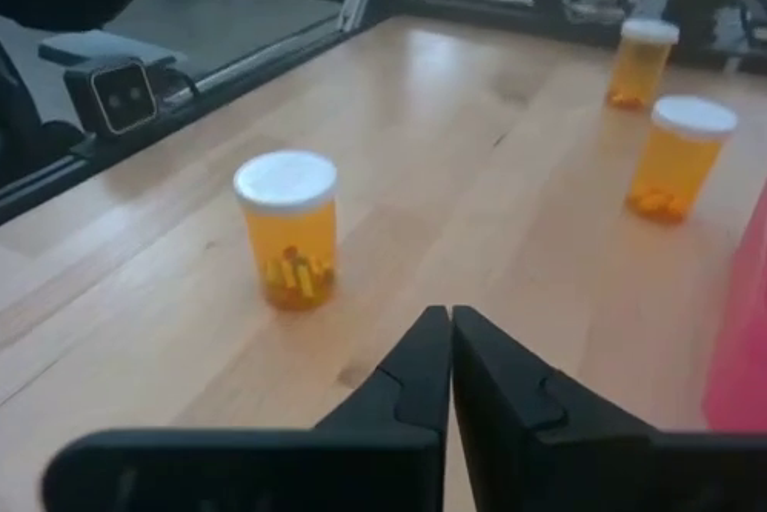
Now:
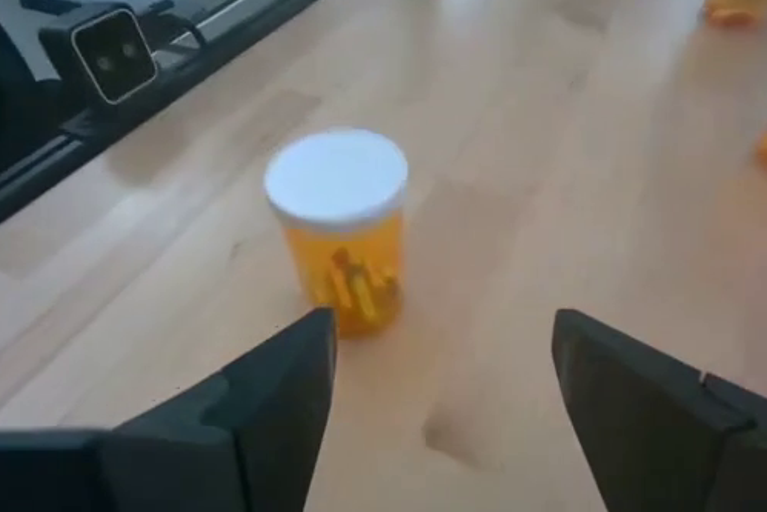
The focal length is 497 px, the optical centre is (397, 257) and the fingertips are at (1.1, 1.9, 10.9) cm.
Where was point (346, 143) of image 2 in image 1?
[298, 158]
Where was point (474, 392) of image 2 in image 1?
[380, 351]
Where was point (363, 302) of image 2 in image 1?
[304, 284]
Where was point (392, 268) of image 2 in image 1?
[330, 262]
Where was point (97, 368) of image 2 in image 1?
[87, 324]
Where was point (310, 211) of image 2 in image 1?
[265, 199]
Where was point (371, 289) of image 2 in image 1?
[311, 276]
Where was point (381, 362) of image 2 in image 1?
[314, 330]
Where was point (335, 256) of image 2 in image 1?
[286, 250]
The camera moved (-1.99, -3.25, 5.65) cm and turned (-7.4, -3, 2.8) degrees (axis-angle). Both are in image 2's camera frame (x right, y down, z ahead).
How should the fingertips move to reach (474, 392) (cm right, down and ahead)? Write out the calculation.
Match in image 1: (380, 351)
Lens distortion: small
Without the rotation = (380, 351) rotated by (7.4, 3, -2.8) degrees = (409, 286)
Disparity in y = 286 - 392 = -106 px
Pixels from centre = 286 - 257 = 29 px
Depth = (focal length · move down - pixels from centre · move ahead) / disparity = (497 · (-3.25) - 29 · 5.65) / (-106) = (-1615.25 - 163.85) / (-106) = -1779.1 / (-106) = 16.8 cm
Right of the camera = (x - centre x) · depth / focal length = (474 - 397) · 16.8 / 497 = 2.6 cm
Down from the camera = (y - centre y) · depth / focal length = (392 - 257) · 16.8 / 497 = 4.6 cm
From the fingertips = (right, down, depth) - fingertips = (2.6, 4.6, 16.8) - (1.1, 1.9, 10.9) = (1.5, 2.7, 5.9) cm
If I closed now, would that point be between the fingertips? no
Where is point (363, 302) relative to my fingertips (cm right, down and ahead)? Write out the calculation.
Match in image 1: (304, 284)
Lens distortion: small
Without the rotation = (304, 284) rotated by (7.4, 3, -2.8) degrees = (331, 224)
Disparity in y = 224 - 302 = -78 px
Pixels from centre = 224 - 257 = -33 px
Depth = (focal length · move down - pixels from centre · move ahead) / disparity = (497 · (-3.25) - (-33) · 5.65) / (-78) = (-1615.25 - (-186.45)) / (-78) = -1428.8 / (-78) = 18.3 cm
Right of the camera = (x - centre x) · depth / focal length = (363 - 397) · 18.3 / 497 = -1.3 cm
Down from the camera = (y - centre y) · depth / focal length = (302 - 257) · 18.3 / 497 = 1.7 cm
From the fingertips = (right, down, depth) - fingertips = (-1.3, 1.7, 18.3) - (1.1, 1.9, 10.9) = (-2.4, -0.2, 7.4) cm
If I closed now, would that point be between the fingertips? no
